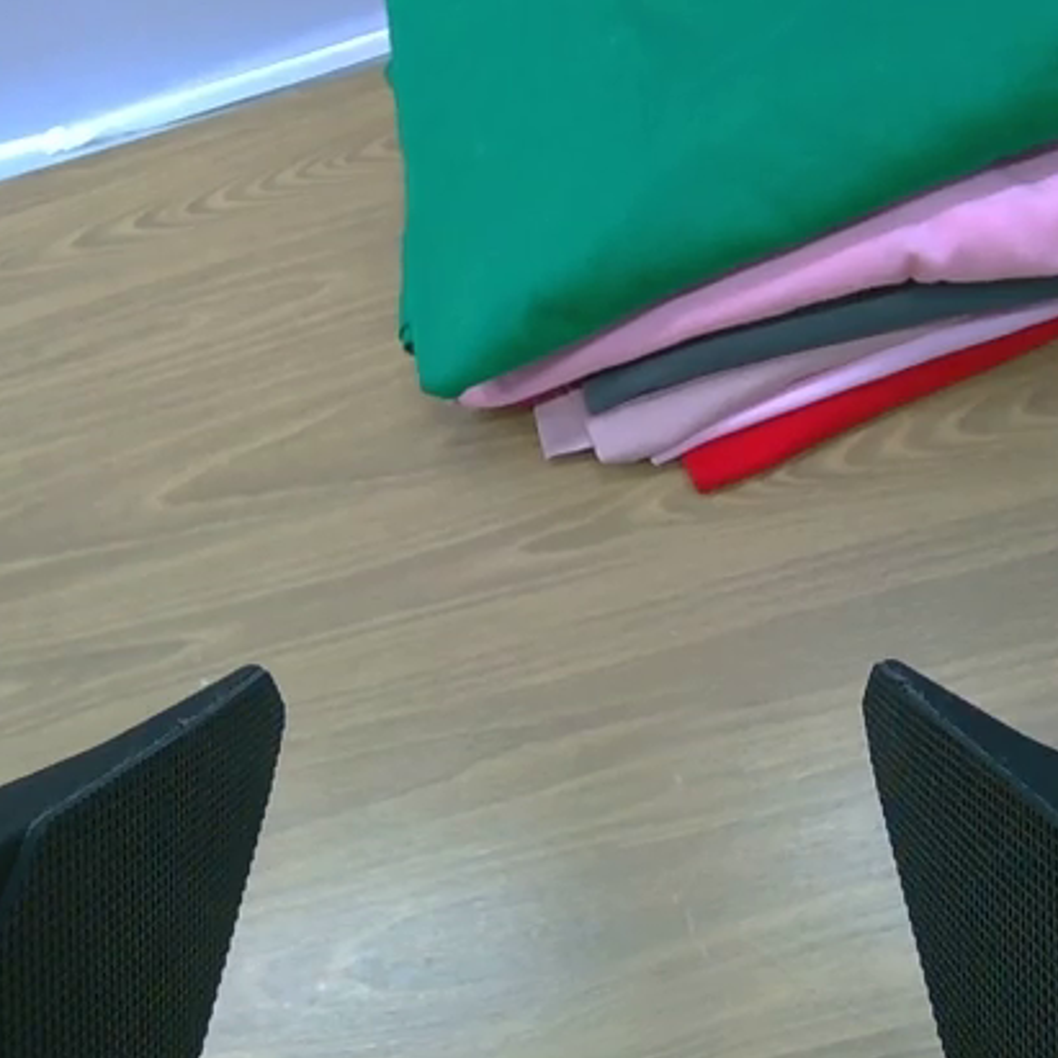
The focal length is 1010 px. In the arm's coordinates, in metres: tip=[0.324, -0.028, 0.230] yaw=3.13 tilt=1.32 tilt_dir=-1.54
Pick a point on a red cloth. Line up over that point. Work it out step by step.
Red cloth: pixel (773, 441)
Going straight down, the gripper lands at: (719, 884)
Gap right in the image ≈ 0.032 m
Gap up in the image ≈ 0.159 m
Image right, in the arm's axes = (cos(yaw), sin(yaw)) = (cos(3.13), sin(3.13)) = (-1.000, 0.012)
Image up, in the arm's axes = (-sin(yaw), cos(yaw)) = (-0.012, -1.000)
Move = gap right × image right + gap up × image up = 0.032 × (-1.000, 0.012) + 0.159 × (-0.012, -1.000) = (-0.034, -0.159) m
New position = tip + move = (0.324, -0.028) + (-0.034, -0.159) = (0.290, -0.187) m
Distance to move = √((-0.034)² + (-0.159)²) = 0.163 m
Lined up already (within 0.02 m)? 0.163 ≥ 0.02, so no
